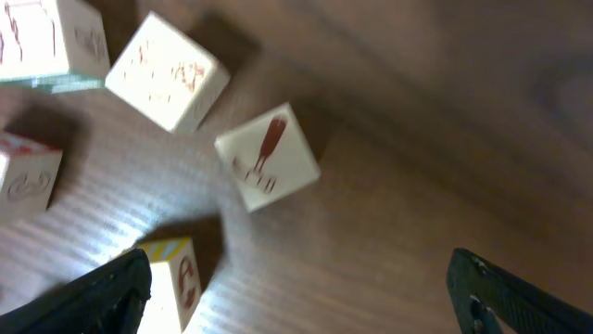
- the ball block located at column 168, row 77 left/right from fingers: left by 4 centimetres
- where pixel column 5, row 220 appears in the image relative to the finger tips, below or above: above
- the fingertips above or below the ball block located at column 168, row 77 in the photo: below
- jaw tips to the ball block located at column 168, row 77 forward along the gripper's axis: 4 centimetres
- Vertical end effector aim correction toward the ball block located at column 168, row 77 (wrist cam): up
